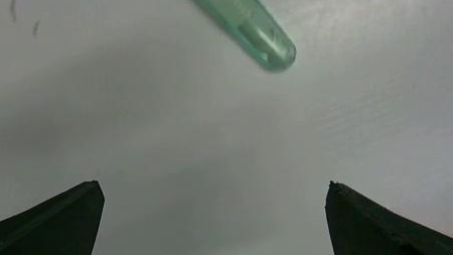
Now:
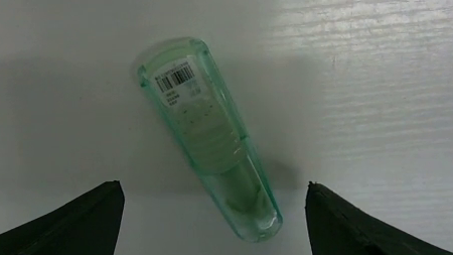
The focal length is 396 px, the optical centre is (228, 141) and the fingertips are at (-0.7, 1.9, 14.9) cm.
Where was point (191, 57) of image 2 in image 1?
out of view
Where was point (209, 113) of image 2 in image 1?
out of view
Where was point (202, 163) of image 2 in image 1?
[231, 19]
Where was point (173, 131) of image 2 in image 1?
[207, 3]
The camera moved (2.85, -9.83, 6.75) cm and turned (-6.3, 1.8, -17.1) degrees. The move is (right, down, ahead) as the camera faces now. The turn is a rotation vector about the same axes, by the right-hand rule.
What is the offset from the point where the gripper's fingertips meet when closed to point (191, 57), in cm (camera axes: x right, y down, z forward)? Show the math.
In image 1: out of view, so can't triangulate
Estimated depth ≈ 13.5 cm
Right of the camera = (x - centre x) · depth / focal length = (191 - 228) · 13.5 / 396 = -1.3 cm
Down from the camera = (y - centre y) · depth / focal length = (57 - 141) · 13.5 / 396 = -2.9 cm
Offset = (right, down, depth) - fingertips = (-1.3, -2.9, 13.5) - (-0.7, 1.9, 14.9) = (-0.6, -4.8, -1.4) cm
Between the fingers? no
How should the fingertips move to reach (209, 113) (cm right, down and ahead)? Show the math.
In image 1: out of view, so can't triangulate
Estimated depth ≈ 13.9 cm
Right of the camera = (x - centre x) · depth / focal length = (209 - 228) · 13.9 / 396 = -0.7 cm
Down from the camera = (y - centre y) · depth / focal length = (113 - 141) · 13.9 / 396 = -1.0 cm
Offset = (right, down, depth) - fingertips = (-0.7, -1.0, 13.9) - (-0.7, 1.9, 14.9) = (0.0, -2.9, -1.0) cm
Between the fingers? no
